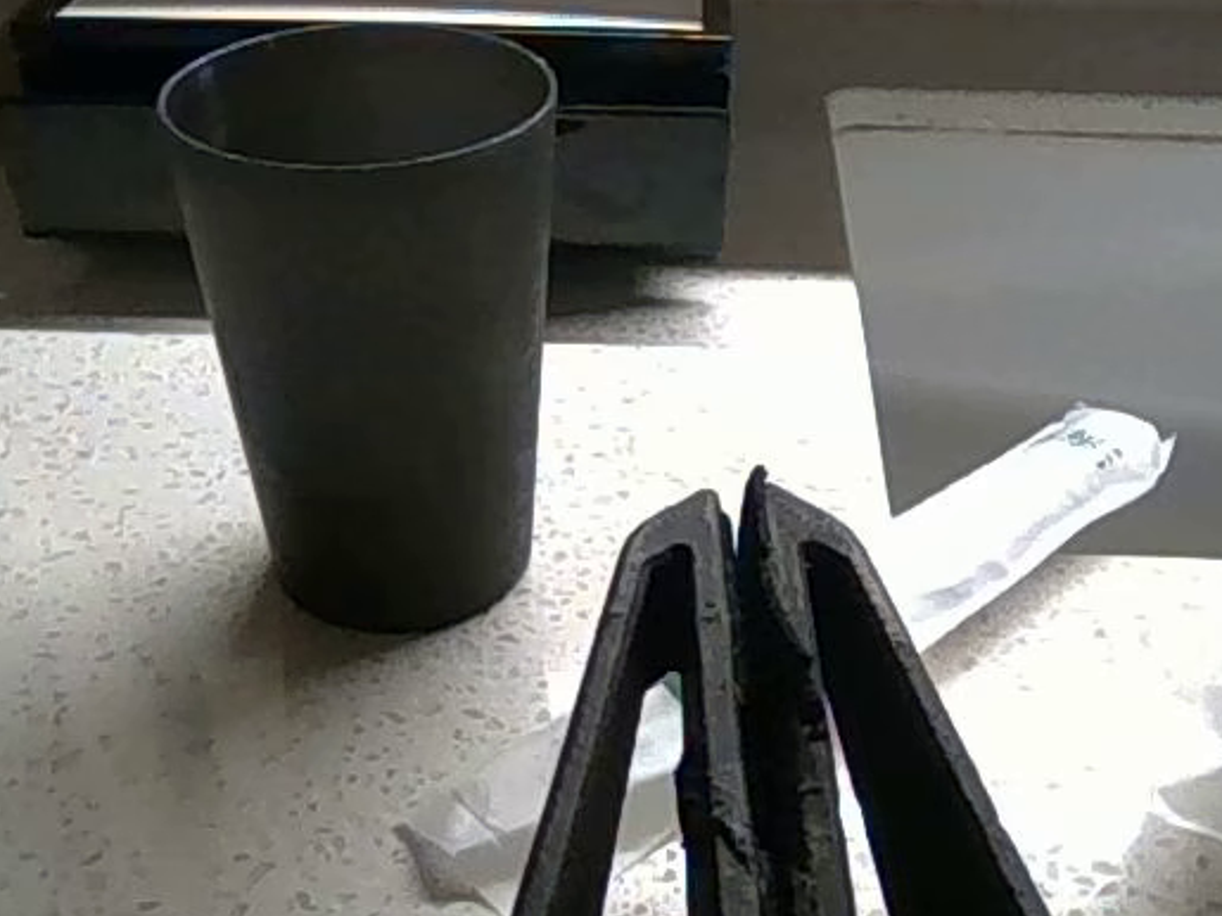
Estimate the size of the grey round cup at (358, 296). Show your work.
Actual span ≈ 13.4 cm
Endpoints: (358, 27), (358, 627)
Span in pixels = 627 - 27 = 600 px
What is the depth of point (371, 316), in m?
0.303
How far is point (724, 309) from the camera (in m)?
0.497
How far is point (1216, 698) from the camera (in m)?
0.299
